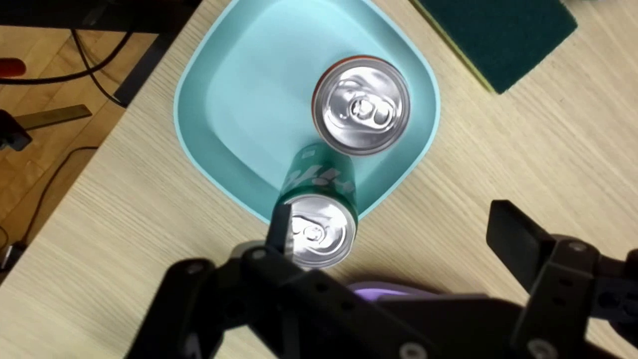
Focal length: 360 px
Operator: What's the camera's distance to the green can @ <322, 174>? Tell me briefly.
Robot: Roughly 24.1 cm from the viewpoint.
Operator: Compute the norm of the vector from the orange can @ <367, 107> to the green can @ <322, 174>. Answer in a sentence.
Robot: That's roughly 6.0 cm.
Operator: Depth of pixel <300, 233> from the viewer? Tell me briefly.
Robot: Depth: 23.0 cm.
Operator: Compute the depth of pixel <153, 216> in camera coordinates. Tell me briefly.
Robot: Around 35.3 cm.
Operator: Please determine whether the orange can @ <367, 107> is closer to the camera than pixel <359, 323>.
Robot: No.
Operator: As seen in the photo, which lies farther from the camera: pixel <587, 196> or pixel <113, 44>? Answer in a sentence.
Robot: My answer is pixel <113, 44>.
